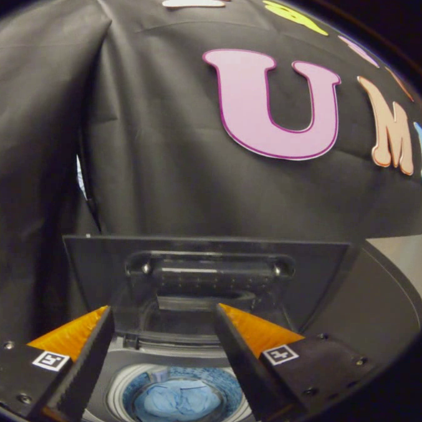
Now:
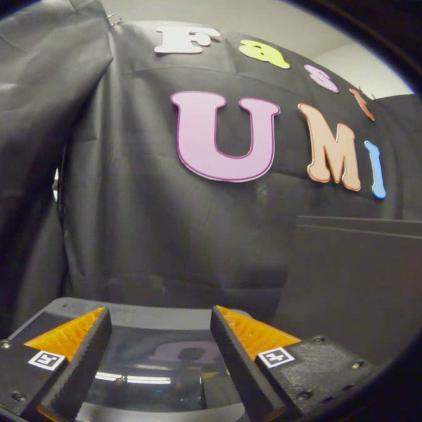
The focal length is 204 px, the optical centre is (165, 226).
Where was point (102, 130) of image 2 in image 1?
[121, 103]
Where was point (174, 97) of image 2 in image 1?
[208, 56]
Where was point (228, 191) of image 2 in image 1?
[285, 170]
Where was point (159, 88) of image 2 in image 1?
[185, 47]
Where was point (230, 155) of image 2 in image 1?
[288, 128]
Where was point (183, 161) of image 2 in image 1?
[230, 133]
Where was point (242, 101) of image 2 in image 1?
[295, 64]
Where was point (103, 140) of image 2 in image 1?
[125, 115]
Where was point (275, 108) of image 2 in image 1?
[335, 77]
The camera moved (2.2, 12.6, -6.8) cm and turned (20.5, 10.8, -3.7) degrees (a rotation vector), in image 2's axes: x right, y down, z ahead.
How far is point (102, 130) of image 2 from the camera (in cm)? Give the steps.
Same point in image 1: (121, 103)
Lens distortion: too large to triangulate
Estimated depth ≈ 45.3 cm
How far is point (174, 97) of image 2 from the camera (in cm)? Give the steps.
Same point in image 1: (208, 56)
Lens distortion: too large to triangulate
Estimated depth ≈ 46.3 cm
